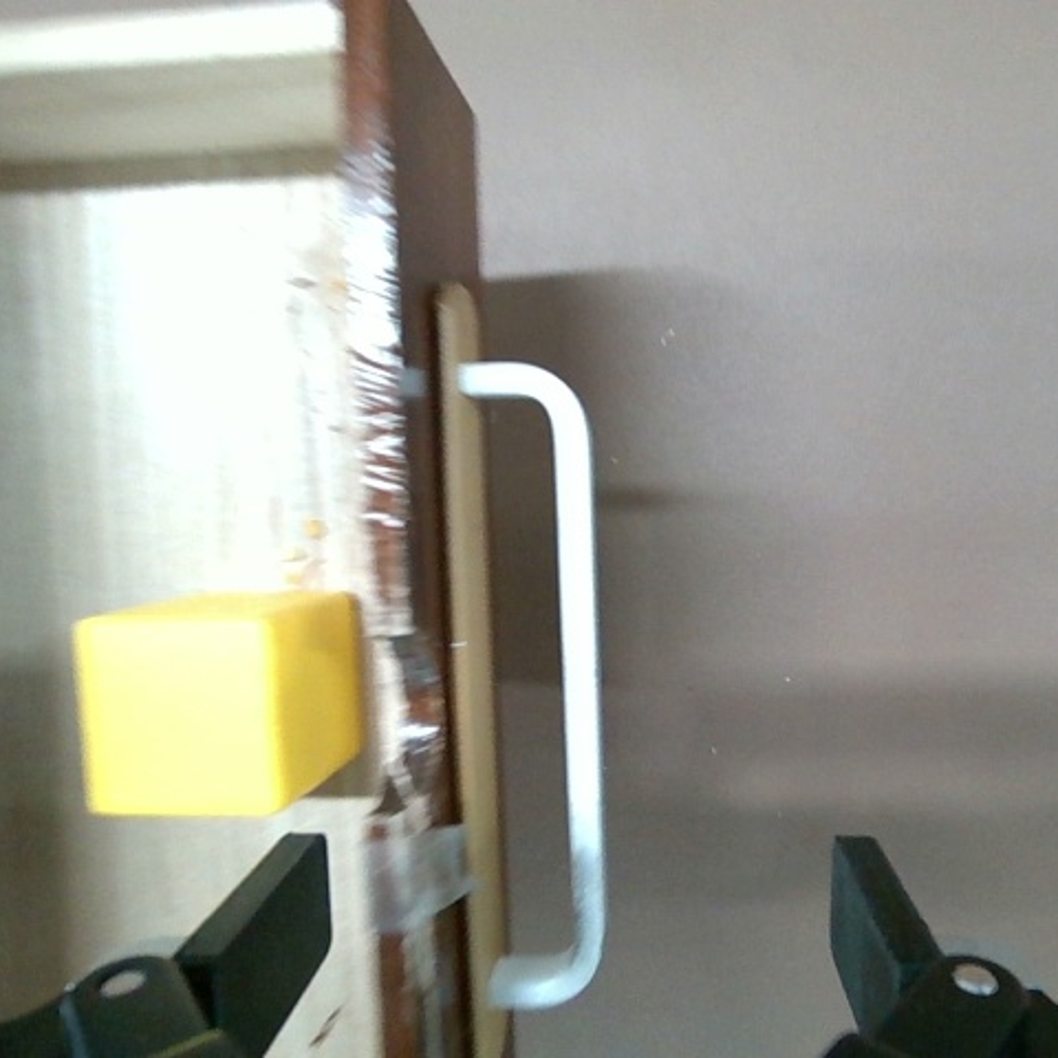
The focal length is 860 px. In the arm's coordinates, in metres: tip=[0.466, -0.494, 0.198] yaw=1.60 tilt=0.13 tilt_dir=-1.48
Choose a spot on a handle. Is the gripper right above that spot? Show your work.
Handle: pixel (578, 662)
Going straight down, the gripper lands at: (672, 639)
Gap right in the picture ≈ -0.010 m
Gap up in the picture ≈ 0.026 m, ignoring height (the point only appears below the landing spot because of the viewpoint)
Picture right, in the arm's axes = (cos(yaw), sin(yaw)) = (cos(1.60), sin(1.60)) = (-0.029, 1.000)
Picture up, in the arm's axes = (-sin(yaw), cos(yaw)) = (-1.000, -0.029)
Move = gap right × picture right + gap up × picture up = -0.010 × (-0.029, 1.000) + 0.026 × (-1.000, -0.029) = (-0.026, -0.011) m
Target = tip + move = (0.466, -0.494) + (-0.026, -0.011) = (0.440, -0.505) m
Length of the move = √((-0.026)² + (-0.011)²) = 0.028 m
Lined up (within 0.02 m)? 0.028 ≥ 0.02, so no
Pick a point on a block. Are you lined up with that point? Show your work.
Block: pixel (221, 702)
Going straight down, the gripper lands at: (672, 639)
Gap right in the picture ≈ -0.094 m
Gap up in the picture ≈ 0.021 m, ignoring height (the point only appears below the landing spot because of the viewpoint)
Picture right, in the arm's axes = (cos(yaw), sin(yaw)) = (cos(1.60), sin(1.60)) = (-0.029, 1.000)
Picture up, in the arm's axes = (-sin(yaw), cos(yaw)) = (-1.000, -0.029)
Move = gap right × picture right + gap up × picture up = -0.094 × (-0.029, 1.000) + 0.021 × (-1.000, -0.029) = (-0.018, -0.095) m
Target = tip + move = (0.466, -0.494) + (-0.018, -0.095) = (0.448, -0.589) m
Length of the move = √((-0.018)² + (-0.095)²) = 0.097 m
Lined up (within 0.02 m)? 0.097 ≥ 0.02, so no
